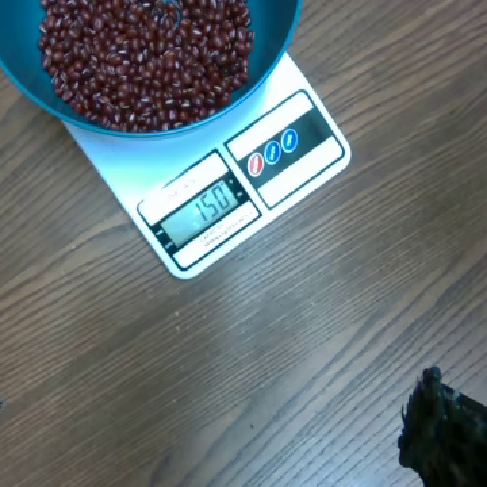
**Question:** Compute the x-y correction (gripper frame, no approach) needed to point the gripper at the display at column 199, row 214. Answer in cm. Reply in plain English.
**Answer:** It's 0.4 centimeters to the left and 4.2 centimeters down.

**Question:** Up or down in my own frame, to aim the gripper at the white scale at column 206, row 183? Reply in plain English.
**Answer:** Move down.

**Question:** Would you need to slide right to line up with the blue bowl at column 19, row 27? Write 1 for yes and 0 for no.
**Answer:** 0

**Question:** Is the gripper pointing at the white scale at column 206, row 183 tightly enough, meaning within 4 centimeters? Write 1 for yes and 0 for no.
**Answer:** 1

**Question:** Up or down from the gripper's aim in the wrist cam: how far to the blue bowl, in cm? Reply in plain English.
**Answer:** You need 7.4 centimeters up.

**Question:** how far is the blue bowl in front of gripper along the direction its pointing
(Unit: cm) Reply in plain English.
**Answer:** That'd be 20.9 centimeters.

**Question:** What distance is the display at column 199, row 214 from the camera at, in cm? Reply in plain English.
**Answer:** Approximately 30.2 centimeters.

